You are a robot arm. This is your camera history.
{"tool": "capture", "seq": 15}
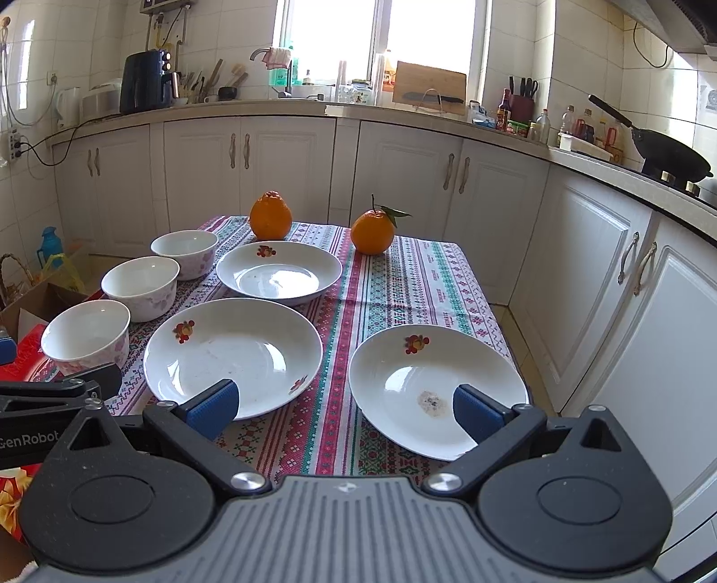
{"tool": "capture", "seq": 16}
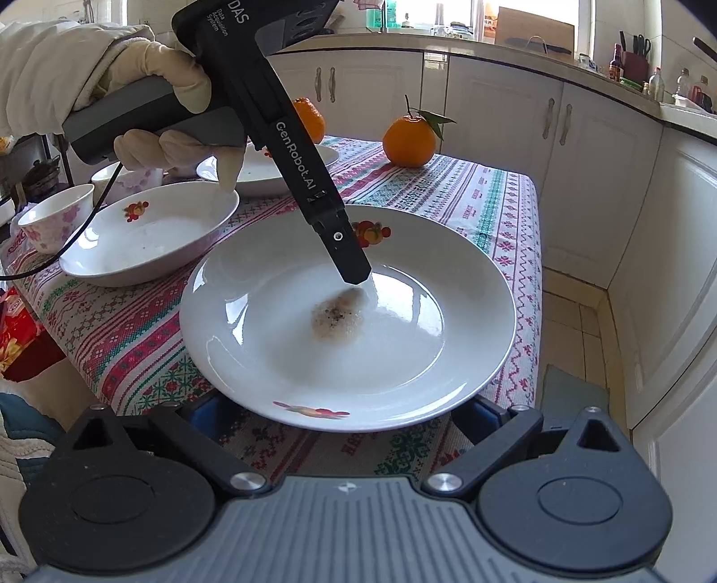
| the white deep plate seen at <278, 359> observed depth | 0.16 m. |
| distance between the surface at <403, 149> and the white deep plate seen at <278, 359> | 0.39 m. |
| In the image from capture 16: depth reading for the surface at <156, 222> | 0.30 m. |
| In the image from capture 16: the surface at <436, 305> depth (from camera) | 0.19 m. |
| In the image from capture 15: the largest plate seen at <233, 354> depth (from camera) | 0.34 m. |
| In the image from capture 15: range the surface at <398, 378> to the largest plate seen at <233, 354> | 0.18 m. |
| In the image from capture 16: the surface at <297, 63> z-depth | 1.04 m. |
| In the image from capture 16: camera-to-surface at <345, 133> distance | 1.15 m. |
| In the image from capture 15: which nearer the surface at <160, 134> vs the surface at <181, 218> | The surface at <160, 134>. |
